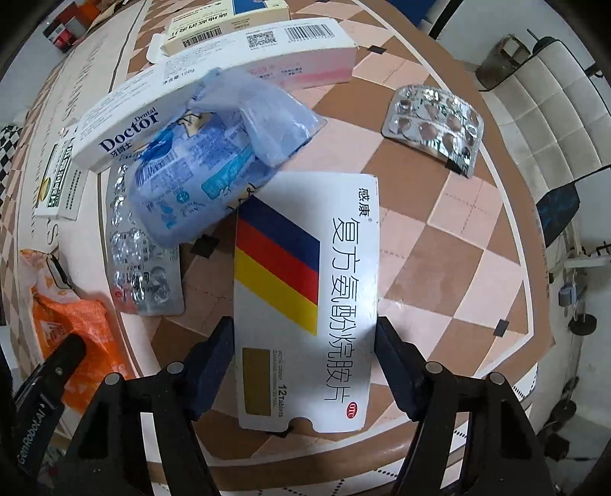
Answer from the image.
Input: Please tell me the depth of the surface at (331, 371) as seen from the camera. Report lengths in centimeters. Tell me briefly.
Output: Along the camera's viewing axis, the surface at (331, 371) is 8.9 centimeters out.
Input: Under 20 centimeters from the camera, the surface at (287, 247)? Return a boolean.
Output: true
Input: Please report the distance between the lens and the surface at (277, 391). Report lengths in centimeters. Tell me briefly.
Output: From the lens, the surface at (277, 391) is about 8.8 centimeters away.
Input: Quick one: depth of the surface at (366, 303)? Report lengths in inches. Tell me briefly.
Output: The surface at (366, 303) lies at roughly 3.6 inches from the camera.
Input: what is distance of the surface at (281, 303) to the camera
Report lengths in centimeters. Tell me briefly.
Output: In camera coordinates, the surface at (281, 303) has a depth of 9.3 centimeters.
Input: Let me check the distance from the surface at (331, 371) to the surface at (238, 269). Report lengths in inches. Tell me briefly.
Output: A string stretched from the surface at (331, 371) to the surface at (238, 269) would measure 2.2 inches.
